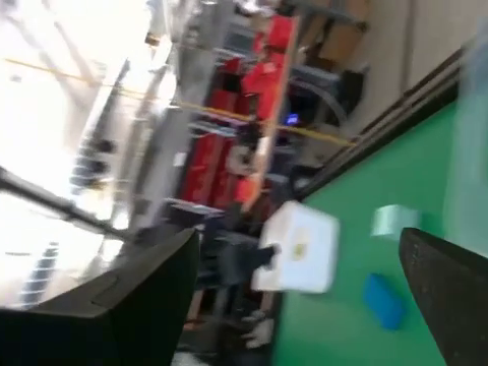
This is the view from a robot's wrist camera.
Camera-to-block at x=383, y=301 range (cm)? Round it.
33
How long is the block at x=383, y=301 in actual size (cm)? Round it.
6
